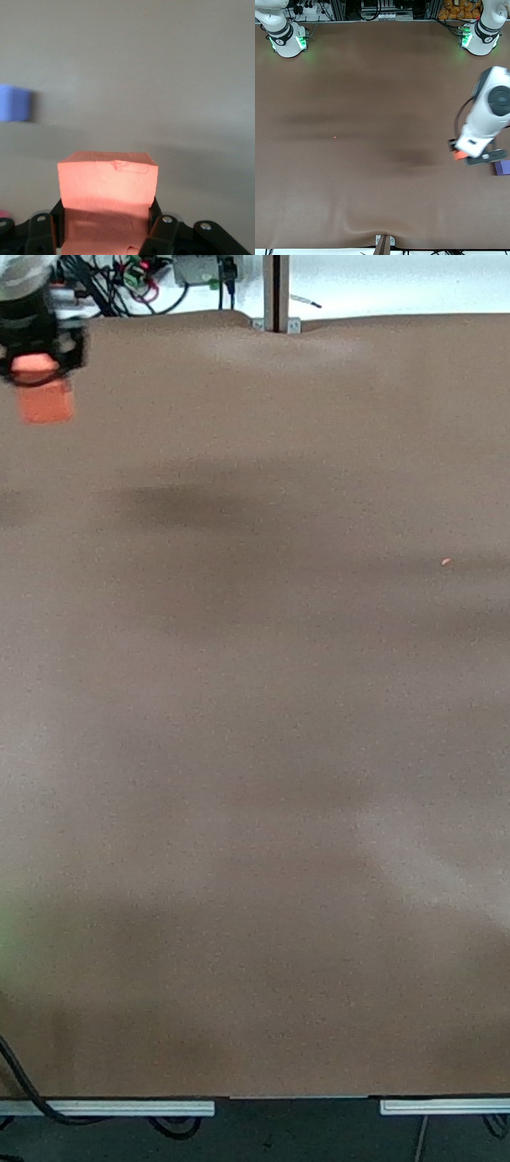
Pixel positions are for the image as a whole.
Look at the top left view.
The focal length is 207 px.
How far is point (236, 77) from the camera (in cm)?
35.5
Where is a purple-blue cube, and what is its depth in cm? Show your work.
Position in the image: (2, 102)
Endpoints: (1, 121), (5, 84)
Apparent size = √((5 − 1)² + (121 − 84)²) = 37 px
Actual size ≈ 6.0 cm
Distance from the camera = focal length × actual size / apparent size = 207 × 6.0 / 37 = 33.6 cm
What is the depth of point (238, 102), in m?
0.359
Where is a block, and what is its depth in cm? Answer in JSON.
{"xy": [107, 183], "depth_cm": 12.7}
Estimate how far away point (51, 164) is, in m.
0.396
